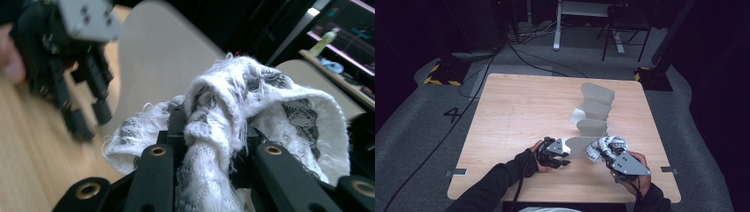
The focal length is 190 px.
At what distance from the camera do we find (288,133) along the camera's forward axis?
0.090 m

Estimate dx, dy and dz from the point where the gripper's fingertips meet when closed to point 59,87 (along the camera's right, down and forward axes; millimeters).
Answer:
(-129, -24, 68)

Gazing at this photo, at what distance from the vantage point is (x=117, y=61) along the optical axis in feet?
1.167

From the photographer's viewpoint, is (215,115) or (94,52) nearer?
(215,115)

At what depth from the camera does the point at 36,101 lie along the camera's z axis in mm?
222

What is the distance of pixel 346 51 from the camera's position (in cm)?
156.0

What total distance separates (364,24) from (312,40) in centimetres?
34.0

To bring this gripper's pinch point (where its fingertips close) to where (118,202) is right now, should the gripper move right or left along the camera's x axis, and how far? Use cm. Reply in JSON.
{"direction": "left", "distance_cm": 3.1}

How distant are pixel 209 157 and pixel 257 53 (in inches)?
74.35

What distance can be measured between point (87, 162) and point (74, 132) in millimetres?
35

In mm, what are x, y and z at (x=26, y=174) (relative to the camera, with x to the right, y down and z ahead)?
(-143, 61, 170)

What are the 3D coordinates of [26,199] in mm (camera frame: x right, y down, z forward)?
(-134, 78, 159)

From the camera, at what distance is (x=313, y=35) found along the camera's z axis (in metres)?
1.689

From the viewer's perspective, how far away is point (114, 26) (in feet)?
0.569

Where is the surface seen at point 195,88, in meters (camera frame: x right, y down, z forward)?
(0.004, -0.007, 0.081)

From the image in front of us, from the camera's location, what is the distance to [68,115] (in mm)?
192

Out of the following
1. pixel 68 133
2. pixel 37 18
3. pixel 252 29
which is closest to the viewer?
pixel 37 18

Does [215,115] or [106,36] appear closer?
[215,115]

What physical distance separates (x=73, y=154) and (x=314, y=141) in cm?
21.4

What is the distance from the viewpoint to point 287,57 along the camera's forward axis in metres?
1.864

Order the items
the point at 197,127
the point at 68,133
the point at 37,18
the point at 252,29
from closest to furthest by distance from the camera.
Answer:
1. the point at 197,127
2. the point at 37,18
3. the point at 68,133
4. the point at 252,29

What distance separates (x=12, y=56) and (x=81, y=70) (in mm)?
62

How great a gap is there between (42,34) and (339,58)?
6.635 ft

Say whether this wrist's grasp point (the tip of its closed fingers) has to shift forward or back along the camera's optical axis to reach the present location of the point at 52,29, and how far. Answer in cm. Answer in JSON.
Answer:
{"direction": "forward", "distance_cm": 4.9}

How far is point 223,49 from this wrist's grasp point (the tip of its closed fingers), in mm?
1740

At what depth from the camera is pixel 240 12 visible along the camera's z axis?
1559 millimetres

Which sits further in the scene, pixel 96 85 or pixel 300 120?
pixel 96 85
